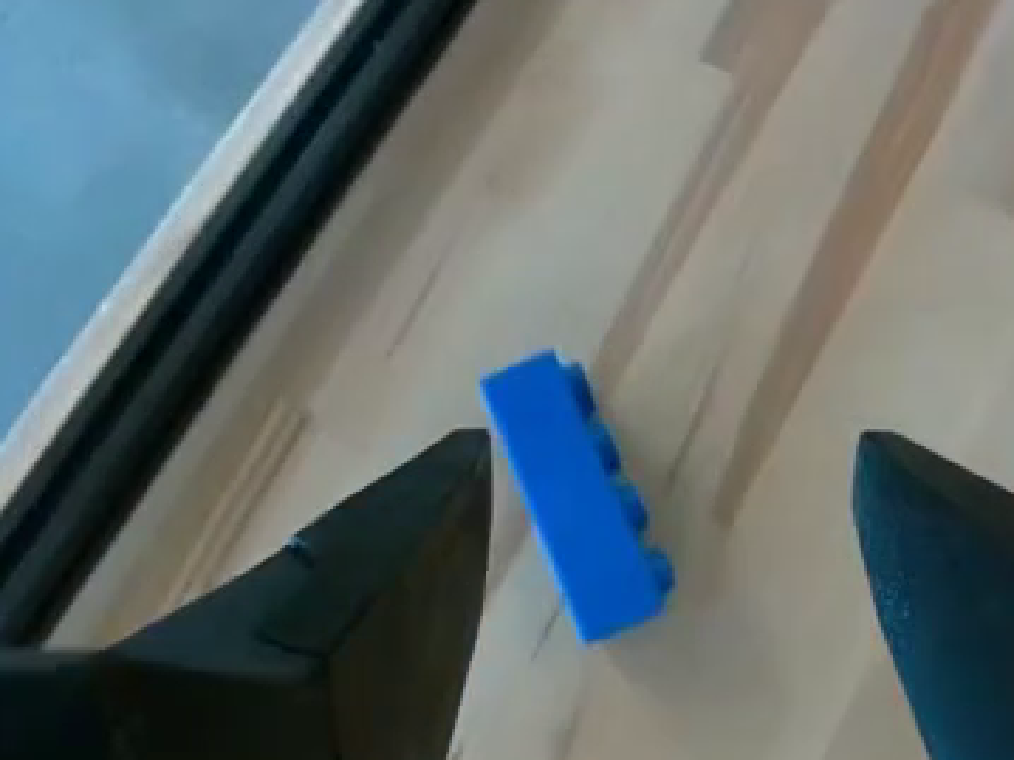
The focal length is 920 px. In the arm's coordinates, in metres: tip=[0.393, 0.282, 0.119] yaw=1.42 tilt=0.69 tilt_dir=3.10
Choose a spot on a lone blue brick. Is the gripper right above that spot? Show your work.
Lone blue brick: pixel (577, 501)
Where the gripper would land: (695, 564)
Gap right in the image ≈ -0.026 m
Gap up in the image ≈ 0.011 m
Image right, in the arm's axes = (cos(yaw), sin(yaw)) = (cos(1.42), sin(1.42)) = (0.150, 0.989)
Image up, in the arm's axes = (-sin(yaw), cos(yaw)) = (-0.989, 0.150)
Move = gap right * image right + gap up * image up = -0.026 * (0.150, 0.989) + 0.011 * (-0.989, 0.150) = (-0.015, -0.024) m
New position = tip + move = (0.393, 0.282) + (-0.015, -0.024) = (0.378, 0.258) m
Length of the move = sqrt((-0.015)^2 + (-0.024)^2) = 0.028 m
Lined up (within 0.02 m)? 0.028 >= 0.02, so no
